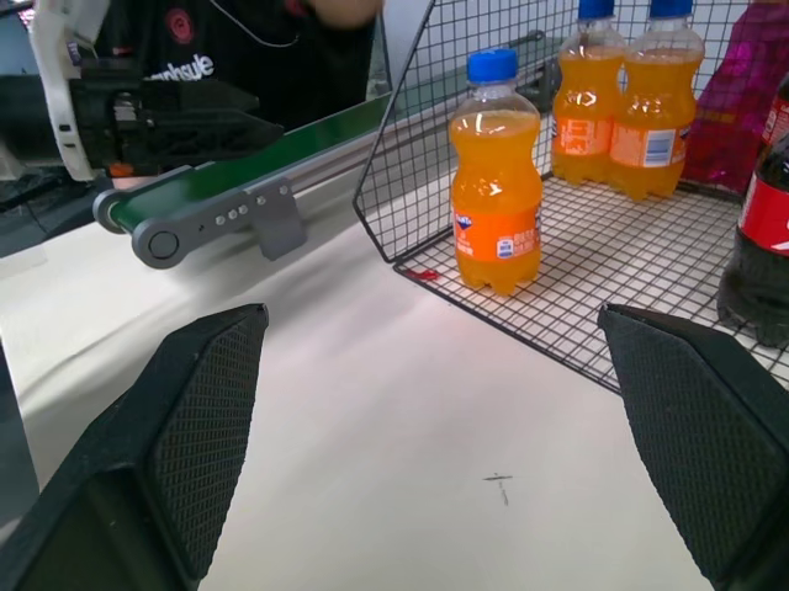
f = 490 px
wondering how long the bottle at (496, 186) is
(A) 16.2 cm (B) 10.2 cm
-> (A)
Tell me the width of the bottle at (496, 186) in the real world.
(A) 8.5 cm (B) 5.4 cm
-> (B)
Depth estimate for the bottle at (496, 186), please.
(A) 31.1 cm (B) 50.6 cm
-> (A)
